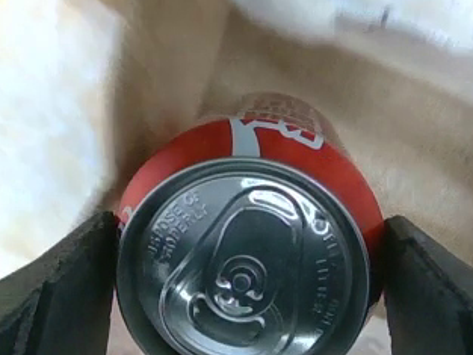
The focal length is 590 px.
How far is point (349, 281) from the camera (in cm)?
12.9
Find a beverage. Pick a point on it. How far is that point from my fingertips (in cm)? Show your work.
Where the fingertips would meet: at (253, 232), depth ≈ 14.9 cm
Beverage: at (253, 219), depth ≈ 12.9 cm
Ahead = object depth − fingertip depth = 12.9 − 14.9 = -2.0 cm
Right of the fingertips ≈ 0.0 cm
Down from the fingertips ≈ -0.5 cm
Distance = √(ahead² + right² + down²) = √((-2.0)² + 0.0² + (-0.5)²) = 2.1 cm
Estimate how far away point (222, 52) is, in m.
0.286
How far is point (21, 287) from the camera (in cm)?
9.7
